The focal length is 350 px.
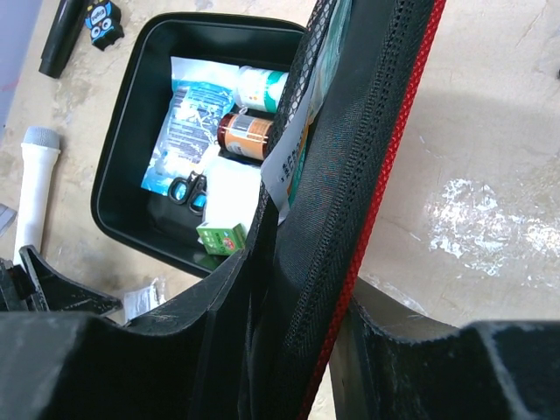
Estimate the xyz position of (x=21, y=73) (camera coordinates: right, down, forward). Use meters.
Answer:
(-0.471, -0.251, 0.603)

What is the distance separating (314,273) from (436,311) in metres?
0.282

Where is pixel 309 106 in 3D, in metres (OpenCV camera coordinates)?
(0.009, -0.043, 0.134)

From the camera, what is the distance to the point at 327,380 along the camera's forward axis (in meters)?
0.358

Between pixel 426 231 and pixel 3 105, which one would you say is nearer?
pixel 426 231

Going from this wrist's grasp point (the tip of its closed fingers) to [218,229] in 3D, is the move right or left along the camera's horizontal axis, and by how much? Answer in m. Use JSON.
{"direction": "left", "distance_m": 0.070}

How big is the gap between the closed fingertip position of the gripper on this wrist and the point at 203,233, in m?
0.244

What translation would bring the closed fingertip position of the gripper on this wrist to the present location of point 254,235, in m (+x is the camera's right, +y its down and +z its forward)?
(-0.012, -0.010, -0.009)

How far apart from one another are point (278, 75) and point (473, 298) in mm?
290

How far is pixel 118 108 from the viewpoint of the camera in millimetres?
383

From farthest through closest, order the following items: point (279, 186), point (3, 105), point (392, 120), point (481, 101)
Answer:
point (3, 105) → point (481, 101) → point (279, 186) → point (392, 120)

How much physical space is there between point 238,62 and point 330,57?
1.079 ft

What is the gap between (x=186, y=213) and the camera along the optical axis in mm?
431

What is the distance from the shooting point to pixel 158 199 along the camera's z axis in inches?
17.60

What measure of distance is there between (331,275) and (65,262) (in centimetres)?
54.8

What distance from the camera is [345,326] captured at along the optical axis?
86 millimetres

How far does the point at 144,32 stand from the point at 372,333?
1.406ft

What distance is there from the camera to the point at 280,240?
133 mm

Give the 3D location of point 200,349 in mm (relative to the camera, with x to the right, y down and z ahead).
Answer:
(-16, 25, 65)

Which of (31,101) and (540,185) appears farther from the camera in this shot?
(31,101)

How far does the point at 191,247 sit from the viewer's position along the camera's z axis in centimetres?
40.4

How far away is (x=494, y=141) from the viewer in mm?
323

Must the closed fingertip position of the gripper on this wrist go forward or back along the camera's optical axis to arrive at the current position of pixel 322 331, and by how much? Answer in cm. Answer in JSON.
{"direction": "back", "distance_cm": 6.0}

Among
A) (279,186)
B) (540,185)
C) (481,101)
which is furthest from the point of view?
(481,101)

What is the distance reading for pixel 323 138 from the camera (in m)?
0.112

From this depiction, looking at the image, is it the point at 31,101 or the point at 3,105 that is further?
the point at 3,105

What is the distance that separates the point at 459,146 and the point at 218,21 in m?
0.275
